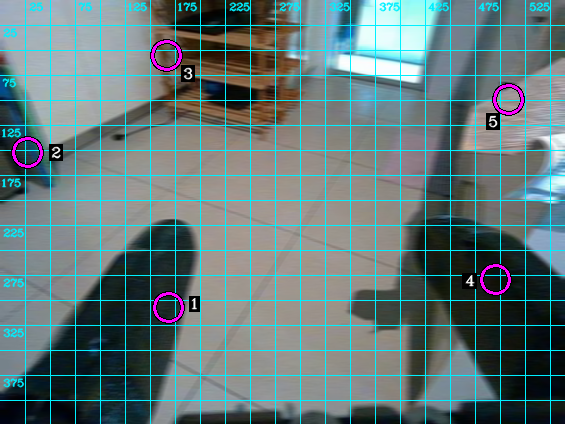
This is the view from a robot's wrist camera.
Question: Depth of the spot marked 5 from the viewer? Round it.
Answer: 33 centimetres

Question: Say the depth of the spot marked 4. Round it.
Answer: 7 centimetres

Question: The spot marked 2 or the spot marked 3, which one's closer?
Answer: the spot marked 2

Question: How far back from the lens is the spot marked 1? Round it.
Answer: 8 centimetres

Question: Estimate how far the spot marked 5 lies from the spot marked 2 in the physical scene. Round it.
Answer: 150 centimetres

